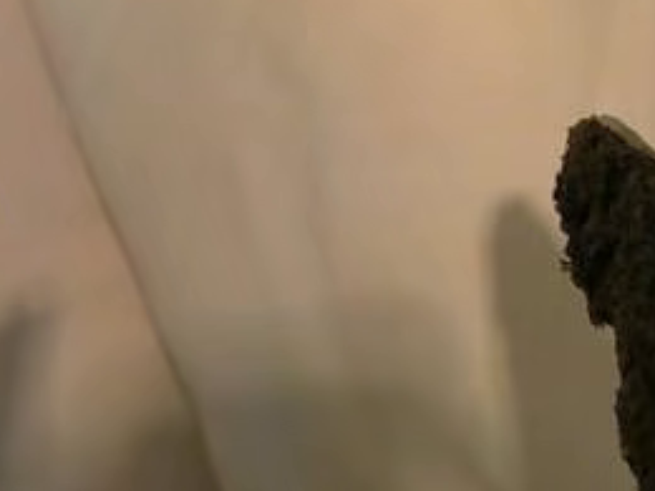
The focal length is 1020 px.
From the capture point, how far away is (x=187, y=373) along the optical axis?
0.167m

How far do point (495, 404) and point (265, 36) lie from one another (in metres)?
0.067

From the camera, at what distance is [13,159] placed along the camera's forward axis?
0.199m

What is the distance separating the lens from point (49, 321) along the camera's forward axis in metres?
0.188

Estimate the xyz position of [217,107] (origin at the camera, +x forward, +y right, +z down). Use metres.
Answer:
(0.168, -0.018, -0.023)

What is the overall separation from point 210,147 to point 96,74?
0.032 meters

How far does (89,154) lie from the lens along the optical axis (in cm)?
18.3

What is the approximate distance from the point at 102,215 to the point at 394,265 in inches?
2.68

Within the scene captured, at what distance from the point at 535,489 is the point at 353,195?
4.6cm

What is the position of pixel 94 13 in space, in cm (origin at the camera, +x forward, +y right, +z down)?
(18.5, -4.3, -4.3)

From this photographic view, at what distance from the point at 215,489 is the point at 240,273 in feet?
0.139

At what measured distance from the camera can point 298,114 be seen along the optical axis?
0.162 metres

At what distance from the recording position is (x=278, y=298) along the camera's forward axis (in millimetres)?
156

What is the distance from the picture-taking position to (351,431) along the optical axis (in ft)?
0.495

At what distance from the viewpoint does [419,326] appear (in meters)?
0.149

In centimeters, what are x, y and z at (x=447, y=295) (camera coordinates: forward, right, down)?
(15.0, 1.6, 0.6)

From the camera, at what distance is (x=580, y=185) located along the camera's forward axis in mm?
115
